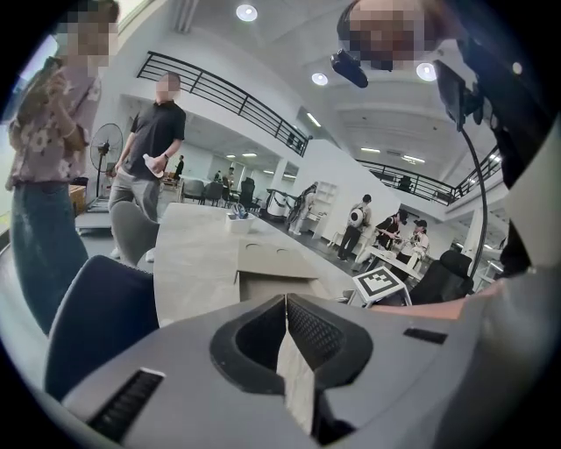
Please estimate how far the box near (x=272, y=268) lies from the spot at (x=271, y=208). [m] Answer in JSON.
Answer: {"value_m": 4.17}
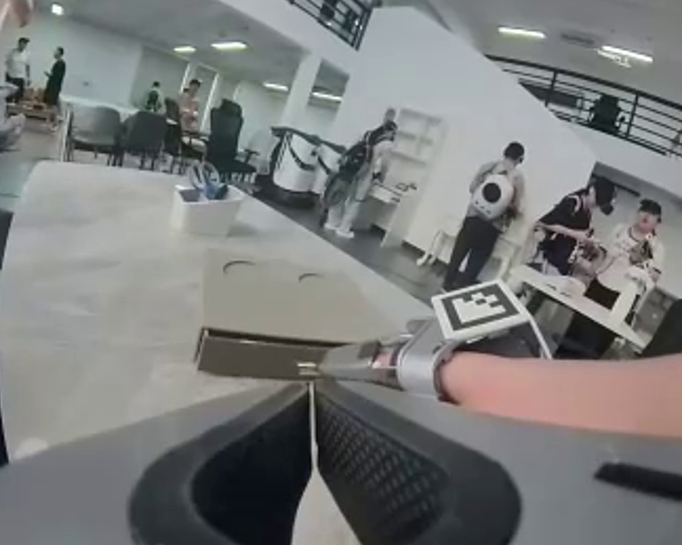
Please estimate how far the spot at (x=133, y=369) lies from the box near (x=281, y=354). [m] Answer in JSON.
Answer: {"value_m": 0.15}
